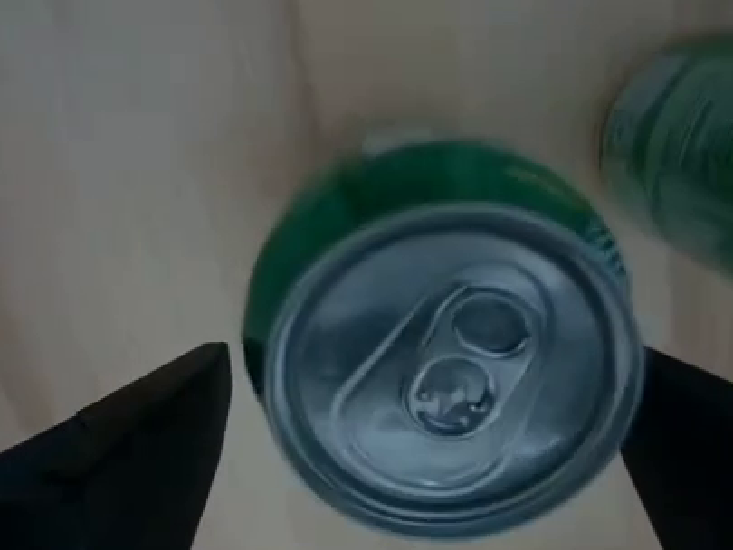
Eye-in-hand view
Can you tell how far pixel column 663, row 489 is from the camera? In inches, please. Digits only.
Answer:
3.5
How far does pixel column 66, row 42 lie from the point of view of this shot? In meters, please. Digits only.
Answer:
0.176
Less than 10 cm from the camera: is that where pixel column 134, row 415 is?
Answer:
Yes
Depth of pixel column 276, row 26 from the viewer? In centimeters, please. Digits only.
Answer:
17.6
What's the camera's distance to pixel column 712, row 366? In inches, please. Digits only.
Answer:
8.6
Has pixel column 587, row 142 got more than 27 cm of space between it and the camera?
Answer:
No
